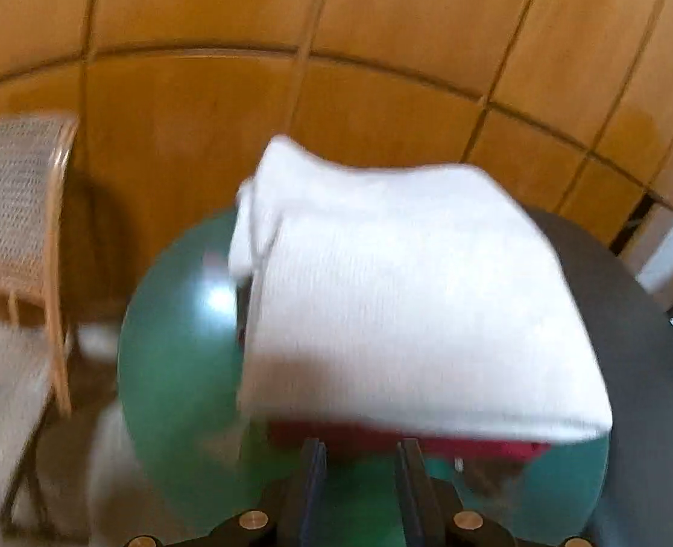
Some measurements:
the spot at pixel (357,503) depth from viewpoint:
17.9 cm
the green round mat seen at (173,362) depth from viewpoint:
22.6 cm
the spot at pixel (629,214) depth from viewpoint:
91.9 cm
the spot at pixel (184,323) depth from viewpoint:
25.4 cm
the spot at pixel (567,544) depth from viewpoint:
5.2 cm
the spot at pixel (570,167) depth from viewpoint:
75.1 cm
